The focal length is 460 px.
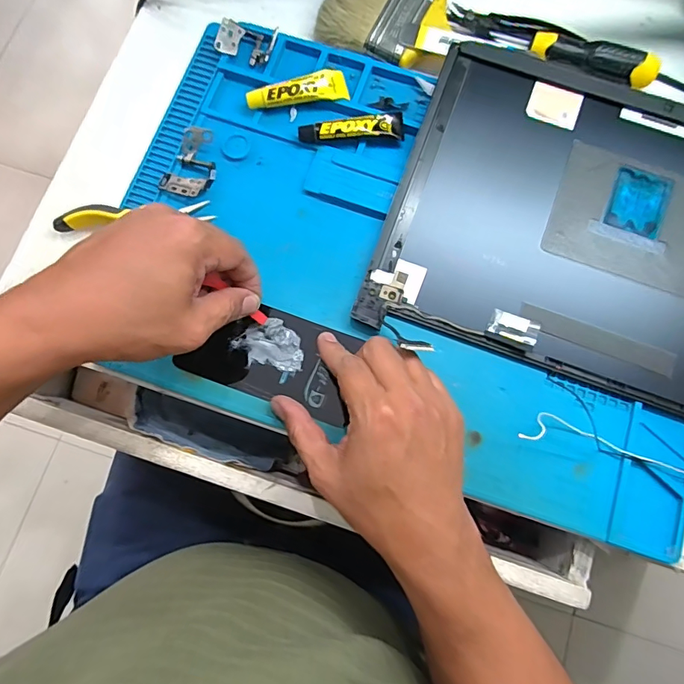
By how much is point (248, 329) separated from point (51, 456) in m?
0.958

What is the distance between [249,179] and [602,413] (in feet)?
1.096

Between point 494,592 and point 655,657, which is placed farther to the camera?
point 655,657

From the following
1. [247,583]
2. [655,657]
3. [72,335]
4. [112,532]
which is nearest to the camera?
[72,335]

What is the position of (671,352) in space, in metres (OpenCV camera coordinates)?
(0.250, 0.008, 0.346)

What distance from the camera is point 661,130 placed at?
1.236 ft

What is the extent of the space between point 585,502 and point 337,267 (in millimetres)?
256

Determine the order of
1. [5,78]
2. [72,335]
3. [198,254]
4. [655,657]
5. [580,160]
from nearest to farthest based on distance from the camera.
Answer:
[72,335], [198,254], [580,160], [655,657], [5,78]

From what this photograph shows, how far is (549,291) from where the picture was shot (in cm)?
35.5

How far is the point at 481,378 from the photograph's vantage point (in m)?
0.351

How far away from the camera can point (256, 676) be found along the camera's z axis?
0.237 metres

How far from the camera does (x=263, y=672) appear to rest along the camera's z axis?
241 millimetres

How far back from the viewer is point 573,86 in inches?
14.97

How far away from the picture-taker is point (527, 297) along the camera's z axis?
35.8cm

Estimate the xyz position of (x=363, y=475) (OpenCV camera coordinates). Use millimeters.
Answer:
(13, 79, 269)

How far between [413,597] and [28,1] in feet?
5.939

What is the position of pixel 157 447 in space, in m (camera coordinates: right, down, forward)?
(-0.146, 0.083, 0.360)

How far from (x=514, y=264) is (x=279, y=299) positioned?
7.44 inches

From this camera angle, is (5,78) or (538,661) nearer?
(538,661)

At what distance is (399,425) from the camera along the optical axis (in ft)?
0.888

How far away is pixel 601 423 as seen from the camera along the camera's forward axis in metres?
0.342

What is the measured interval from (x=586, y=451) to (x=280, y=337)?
24.4cm
